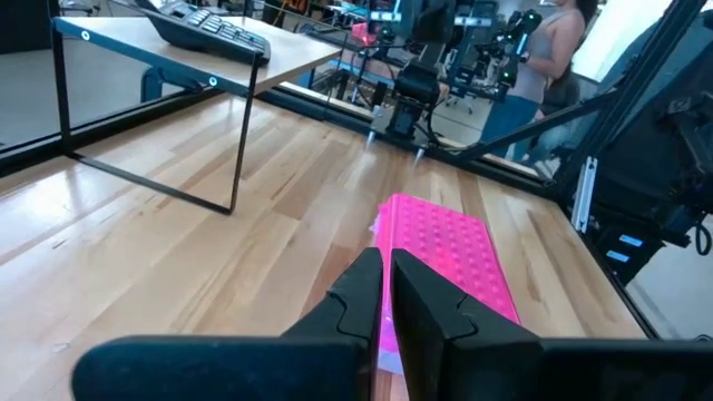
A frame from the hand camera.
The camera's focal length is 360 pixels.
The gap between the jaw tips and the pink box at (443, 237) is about 28 cm.
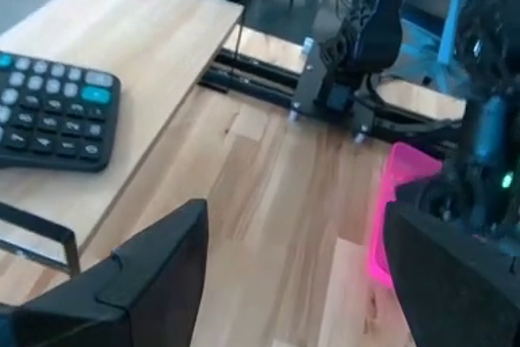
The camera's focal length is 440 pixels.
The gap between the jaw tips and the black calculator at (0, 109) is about 32 cm.
